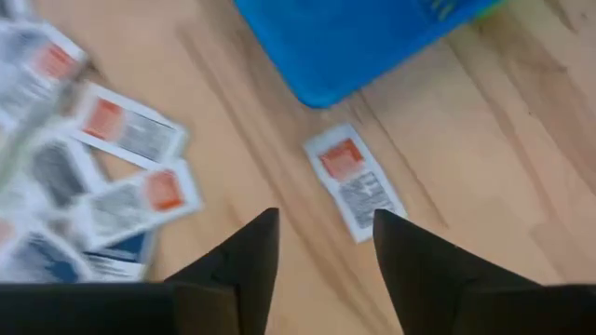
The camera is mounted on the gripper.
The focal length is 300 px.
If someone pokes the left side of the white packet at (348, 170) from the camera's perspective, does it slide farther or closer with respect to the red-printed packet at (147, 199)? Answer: Farther
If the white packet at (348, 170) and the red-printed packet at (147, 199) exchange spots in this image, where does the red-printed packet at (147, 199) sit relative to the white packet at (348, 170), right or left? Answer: Right
